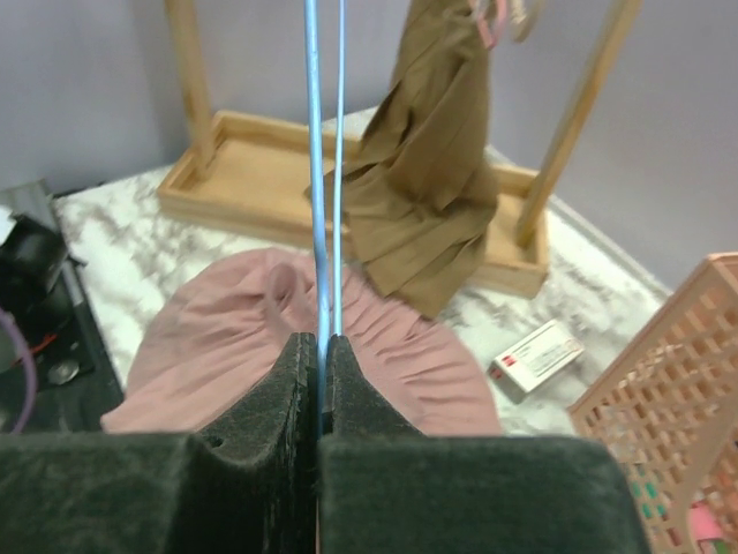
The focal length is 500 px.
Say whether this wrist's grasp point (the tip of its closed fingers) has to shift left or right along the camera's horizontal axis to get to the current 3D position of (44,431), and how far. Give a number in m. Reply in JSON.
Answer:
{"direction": "left", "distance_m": 0.341}

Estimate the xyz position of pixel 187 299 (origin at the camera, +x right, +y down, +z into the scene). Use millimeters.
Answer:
(-231, 29, 624)

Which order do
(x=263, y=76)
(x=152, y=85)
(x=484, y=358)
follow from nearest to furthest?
(x=484, y=358) → (x=152, y=85) → (x=263, y=76)

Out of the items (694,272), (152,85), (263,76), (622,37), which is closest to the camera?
(694,272)

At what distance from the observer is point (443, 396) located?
1.958 ft

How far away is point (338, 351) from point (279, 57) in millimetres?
868

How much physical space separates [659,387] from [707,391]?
0.171ft

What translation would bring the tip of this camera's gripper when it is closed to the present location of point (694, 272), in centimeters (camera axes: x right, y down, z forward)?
(27.7, -2.3, 26.8)

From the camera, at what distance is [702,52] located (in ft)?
2.026

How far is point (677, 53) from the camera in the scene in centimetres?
64.1

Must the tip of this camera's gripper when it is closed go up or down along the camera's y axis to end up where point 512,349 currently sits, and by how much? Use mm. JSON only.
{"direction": "down", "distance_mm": 69}

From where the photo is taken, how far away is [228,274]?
65.8 cm

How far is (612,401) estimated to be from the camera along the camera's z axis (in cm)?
53.1

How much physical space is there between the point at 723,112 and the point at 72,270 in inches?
33.78

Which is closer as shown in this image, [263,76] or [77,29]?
[77,29]

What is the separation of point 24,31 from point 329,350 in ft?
2.461

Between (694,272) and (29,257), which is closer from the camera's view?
(694,272)

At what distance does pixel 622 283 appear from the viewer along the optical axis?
0.765 metres

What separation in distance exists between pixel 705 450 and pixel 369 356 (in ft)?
1.092

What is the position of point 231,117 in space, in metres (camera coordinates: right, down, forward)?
(-0.241, -0.278, 0.860)

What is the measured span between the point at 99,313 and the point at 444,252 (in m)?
0.460

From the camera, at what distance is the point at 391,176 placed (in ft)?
2.353

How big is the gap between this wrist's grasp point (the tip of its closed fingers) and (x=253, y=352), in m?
0.403

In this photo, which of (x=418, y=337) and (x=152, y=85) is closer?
(x=418, y=337)

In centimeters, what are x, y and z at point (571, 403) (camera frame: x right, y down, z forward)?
(24.5, 15.4, 61.9)

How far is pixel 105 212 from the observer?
2.451ft

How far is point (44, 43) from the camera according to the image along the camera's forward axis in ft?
2.128
